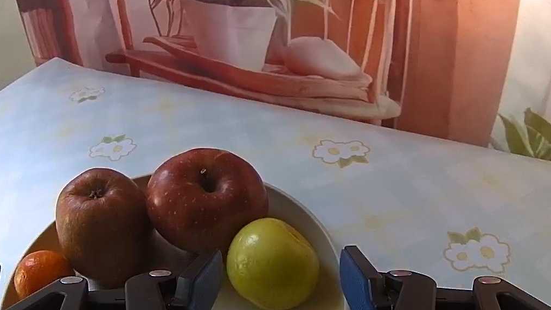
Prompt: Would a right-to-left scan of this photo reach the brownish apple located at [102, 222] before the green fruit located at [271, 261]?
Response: no

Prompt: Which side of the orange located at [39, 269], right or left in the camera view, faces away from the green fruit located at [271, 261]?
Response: left

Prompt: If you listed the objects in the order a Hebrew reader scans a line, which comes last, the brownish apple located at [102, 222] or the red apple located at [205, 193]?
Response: the brownish apple

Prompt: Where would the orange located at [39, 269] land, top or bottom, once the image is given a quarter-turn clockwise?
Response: top

